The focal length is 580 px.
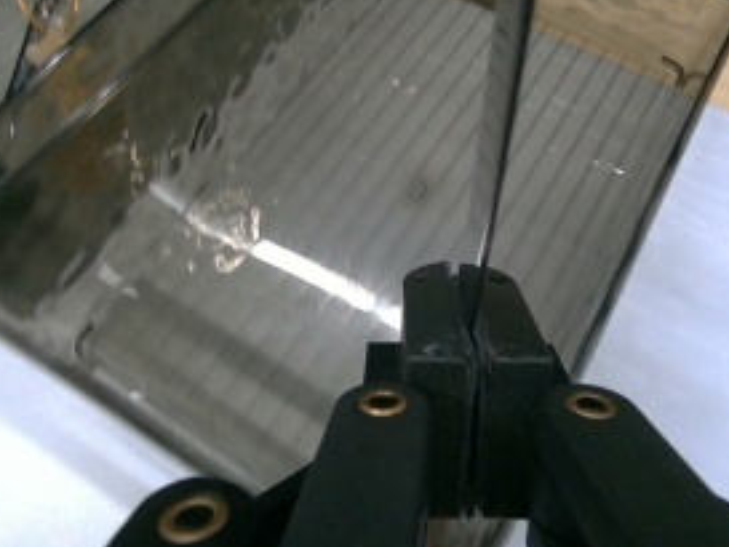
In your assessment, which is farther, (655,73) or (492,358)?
(655,73)

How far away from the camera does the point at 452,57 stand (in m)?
0.269

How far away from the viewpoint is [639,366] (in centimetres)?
20.9

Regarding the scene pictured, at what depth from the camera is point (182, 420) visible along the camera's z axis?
209 millimetres

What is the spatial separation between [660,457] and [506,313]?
0.035 m

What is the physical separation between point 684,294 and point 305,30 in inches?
7.41

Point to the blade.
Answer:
[503,121]

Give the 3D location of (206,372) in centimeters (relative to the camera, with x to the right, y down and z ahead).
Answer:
(-5.7, 3.6, 21.5)

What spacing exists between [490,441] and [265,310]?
0.155 m

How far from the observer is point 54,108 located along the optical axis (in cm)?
18.5

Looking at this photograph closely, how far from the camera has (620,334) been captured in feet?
0.702

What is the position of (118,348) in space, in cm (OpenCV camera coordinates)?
(-9.1, 2.8, 22.0)

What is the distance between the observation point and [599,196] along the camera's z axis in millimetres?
239

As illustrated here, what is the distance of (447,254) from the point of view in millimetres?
230

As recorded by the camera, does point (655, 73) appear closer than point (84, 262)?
No

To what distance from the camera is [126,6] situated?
0.624ft

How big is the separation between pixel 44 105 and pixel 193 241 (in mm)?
73
